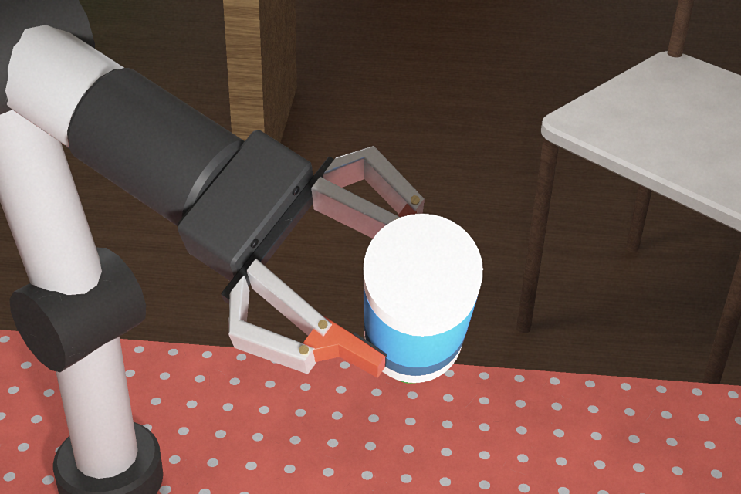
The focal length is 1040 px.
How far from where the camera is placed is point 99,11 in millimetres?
3147

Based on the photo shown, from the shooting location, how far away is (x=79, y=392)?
2.582 feet

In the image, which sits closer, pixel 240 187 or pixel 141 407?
pixel 240 187

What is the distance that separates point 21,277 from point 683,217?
1.44 m

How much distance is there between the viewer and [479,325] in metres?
2.03

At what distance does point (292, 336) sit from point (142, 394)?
3.351ft

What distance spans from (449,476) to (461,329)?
1.536 feet

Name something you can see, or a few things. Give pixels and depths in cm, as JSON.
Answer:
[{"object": "bottle", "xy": [420, 294], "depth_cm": 43.4}]

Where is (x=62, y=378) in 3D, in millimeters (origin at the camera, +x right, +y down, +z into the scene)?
(-233, 100, 785)

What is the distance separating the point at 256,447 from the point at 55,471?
17.2cm

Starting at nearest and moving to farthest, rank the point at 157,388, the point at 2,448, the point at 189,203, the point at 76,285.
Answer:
1. the point at 189,203
2. the point at 76,285
3. the point at 2,448
4. the point at 157,388

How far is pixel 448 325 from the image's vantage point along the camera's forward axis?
43.7 centimetres

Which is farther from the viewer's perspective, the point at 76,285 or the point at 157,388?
the point at 157,388

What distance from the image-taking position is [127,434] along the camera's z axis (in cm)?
83.7

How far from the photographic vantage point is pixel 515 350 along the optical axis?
197.4 centimetres

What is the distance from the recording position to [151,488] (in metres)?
0.86

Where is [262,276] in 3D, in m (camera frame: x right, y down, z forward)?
(-0.052, 0.014, 0.497)

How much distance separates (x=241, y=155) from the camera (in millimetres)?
515
